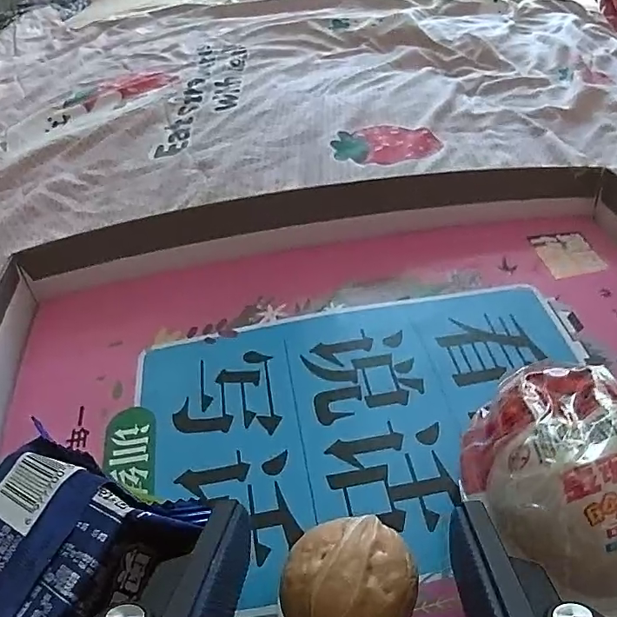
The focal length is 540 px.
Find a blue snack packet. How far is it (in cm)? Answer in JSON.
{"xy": [43, 549], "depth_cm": 10.1}
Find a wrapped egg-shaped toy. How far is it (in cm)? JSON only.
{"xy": [581, 475], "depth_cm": 10.7}
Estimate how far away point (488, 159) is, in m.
0.319
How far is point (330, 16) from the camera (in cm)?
53.8
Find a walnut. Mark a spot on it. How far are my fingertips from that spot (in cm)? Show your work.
Where the fingertips would meet: at (354, 515), depth ~ 13.1 cm
Walnut: at (348, 586), depth ~ 11.2 cm
Forward = object depth - fingertip depth = 11.2 - 13.1 = -1.9 cm
Right of the fingertips ~ -0.1 cm
Down from the fingertips ~ 1.2 cm
Distance = sqrt(forward**2 + right**2 + down**2) = sqrt((-1.9)**2 + (-0.1)**2 + 1.2**2) = 2.2 cm
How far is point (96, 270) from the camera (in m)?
0.227
